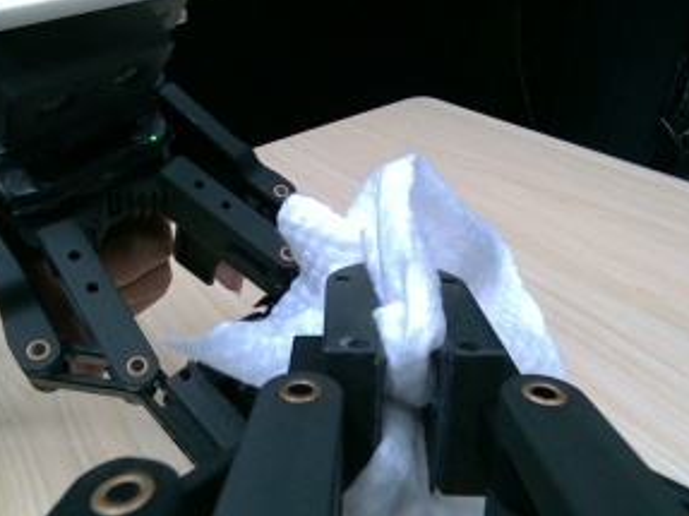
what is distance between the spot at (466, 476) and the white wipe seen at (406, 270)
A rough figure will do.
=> 0.03 metres
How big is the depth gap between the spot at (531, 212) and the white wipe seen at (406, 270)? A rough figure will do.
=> 0.35 metres
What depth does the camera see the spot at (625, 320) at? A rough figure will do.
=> 0.33 metres
